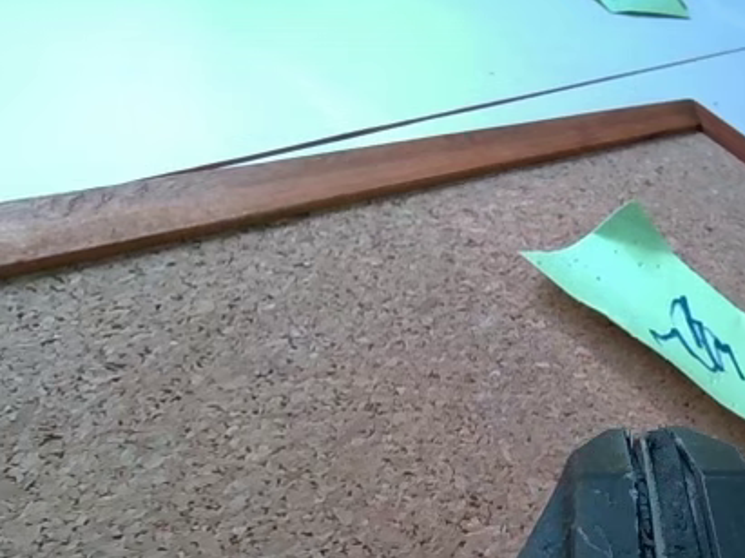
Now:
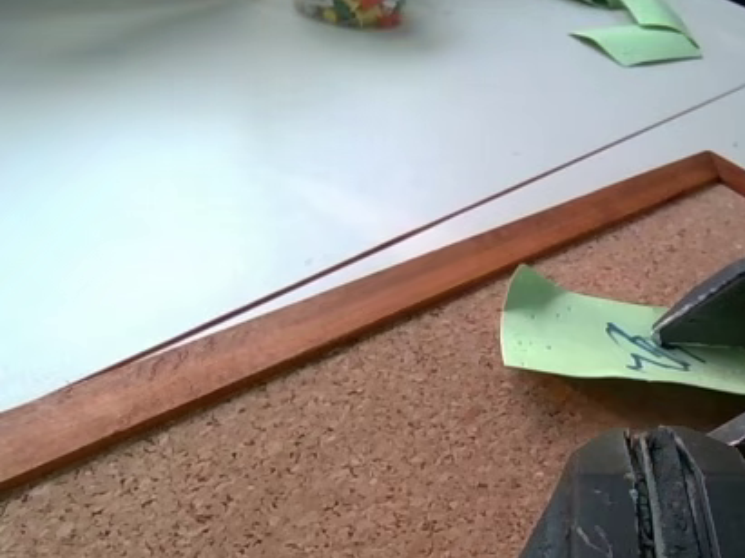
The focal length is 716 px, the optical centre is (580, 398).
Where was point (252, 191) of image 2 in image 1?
[205, 55]
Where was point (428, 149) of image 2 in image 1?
[402, 49]
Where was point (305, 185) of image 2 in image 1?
[264, 60]
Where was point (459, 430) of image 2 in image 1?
[413, 318]
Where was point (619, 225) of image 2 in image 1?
[596, 152]
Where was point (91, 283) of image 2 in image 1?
[4, 115]
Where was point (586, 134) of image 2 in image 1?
[568, 66]
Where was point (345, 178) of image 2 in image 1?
[309, 61]
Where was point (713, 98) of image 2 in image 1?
[697, 57]
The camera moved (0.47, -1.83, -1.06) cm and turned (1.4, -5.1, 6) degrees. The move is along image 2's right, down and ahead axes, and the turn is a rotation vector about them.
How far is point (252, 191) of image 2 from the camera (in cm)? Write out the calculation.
In image 1: (205, 55)
Lens distortion: too large to triangulate
Depth ~ 23.9 cm
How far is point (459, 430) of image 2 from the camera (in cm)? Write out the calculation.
In image 1: (413, 318)
Lens distortion: small
Corrected for the turn = (413, 318) rotated by (-1.4, 5.1, -6) degrees = (473, 351)
Shift in y = 351 - 430 = -79 px
Pixels from centre = 351 - 398 = -47 px
Depth = (focal length * move down - pixels from centre * move ahead) / shift = (716 * (-1.83) - (-47) * (-1.06)) / (-79) = (-1310.28 - 49.82) / (-79) = -1360.1 / (-79) = 17.2 cm
